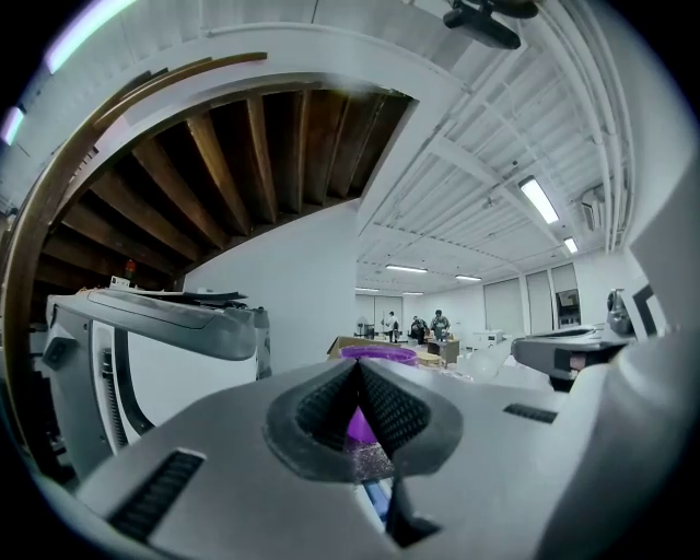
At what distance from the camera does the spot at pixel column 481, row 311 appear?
442 cm.
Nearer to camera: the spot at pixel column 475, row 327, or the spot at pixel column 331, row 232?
The spot at pixel column 331, row 232.
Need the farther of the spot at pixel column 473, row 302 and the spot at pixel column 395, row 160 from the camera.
The spot at pixel column 473, row 302.
